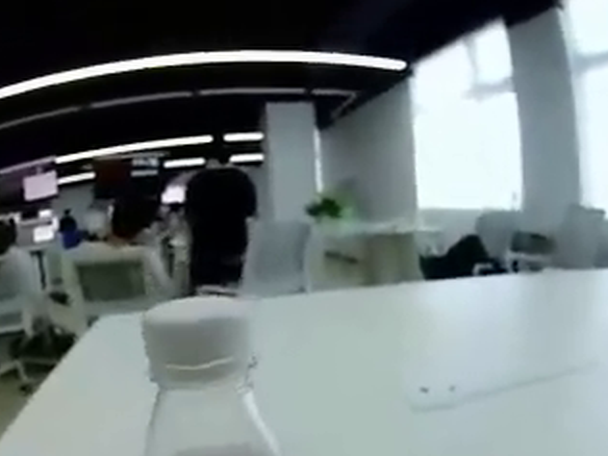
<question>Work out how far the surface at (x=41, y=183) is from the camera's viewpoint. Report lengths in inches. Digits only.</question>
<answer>108.6</answer>
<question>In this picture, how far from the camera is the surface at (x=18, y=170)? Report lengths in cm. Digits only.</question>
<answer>267.5</answer>
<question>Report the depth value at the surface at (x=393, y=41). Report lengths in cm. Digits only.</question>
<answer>427.5</answer>
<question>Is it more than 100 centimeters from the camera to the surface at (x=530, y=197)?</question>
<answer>Yep</answer>
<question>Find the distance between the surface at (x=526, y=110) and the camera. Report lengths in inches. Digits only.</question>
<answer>116.7</answer>
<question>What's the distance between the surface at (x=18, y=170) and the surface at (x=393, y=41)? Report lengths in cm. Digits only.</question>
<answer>394.8</answer>
